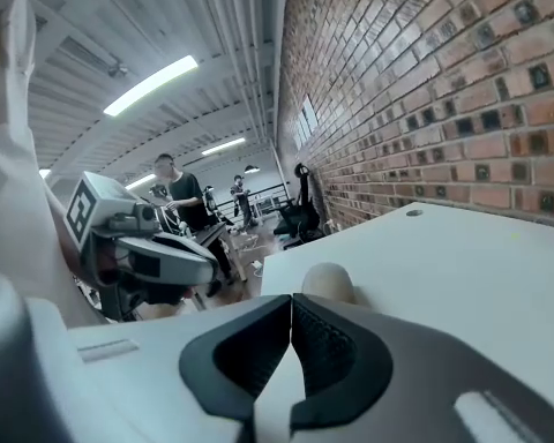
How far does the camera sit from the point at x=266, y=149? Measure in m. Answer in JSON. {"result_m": 4.13}
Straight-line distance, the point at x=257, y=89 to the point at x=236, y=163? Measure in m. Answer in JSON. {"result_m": 2.07}
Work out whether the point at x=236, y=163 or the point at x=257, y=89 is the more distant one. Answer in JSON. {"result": "point at x=236, y=163"}
